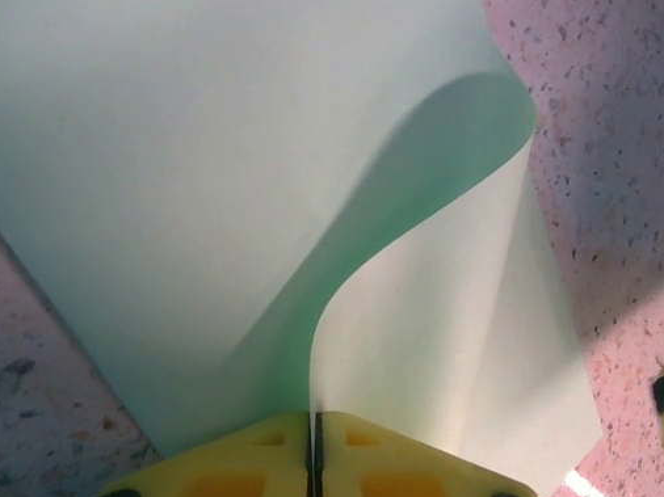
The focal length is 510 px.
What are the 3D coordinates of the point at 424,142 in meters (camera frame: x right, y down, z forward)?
(0.018, -0.021, 0.101)

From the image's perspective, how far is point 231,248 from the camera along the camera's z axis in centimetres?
8.2

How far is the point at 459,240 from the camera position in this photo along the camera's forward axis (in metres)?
0.109

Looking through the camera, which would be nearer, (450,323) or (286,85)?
(286,85)

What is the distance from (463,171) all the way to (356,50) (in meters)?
0.035

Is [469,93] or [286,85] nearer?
[286,85]

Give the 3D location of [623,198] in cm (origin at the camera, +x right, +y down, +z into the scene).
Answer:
(7.8, -1.3, 13.9)

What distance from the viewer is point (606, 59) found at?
0.417ft

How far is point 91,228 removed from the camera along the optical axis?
7.1 cm

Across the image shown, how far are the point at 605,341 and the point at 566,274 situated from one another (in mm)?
29

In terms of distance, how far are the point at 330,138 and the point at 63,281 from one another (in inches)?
1.90

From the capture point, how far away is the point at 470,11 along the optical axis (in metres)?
0.102

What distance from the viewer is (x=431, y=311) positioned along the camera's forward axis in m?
0.108

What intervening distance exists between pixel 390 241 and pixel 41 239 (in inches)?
2.40

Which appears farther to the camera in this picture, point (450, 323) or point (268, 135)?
point (450, 323)

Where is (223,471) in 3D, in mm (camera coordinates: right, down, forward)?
(-15, 30, 69)

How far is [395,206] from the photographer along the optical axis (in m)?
0.100

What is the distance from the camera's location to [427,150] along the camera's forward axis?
0.101 metres

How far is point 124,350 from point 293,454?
0.029 metres

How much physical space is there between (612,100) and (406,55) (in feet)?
0.218

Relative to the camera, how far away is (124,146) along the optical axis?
7.1 centimetres
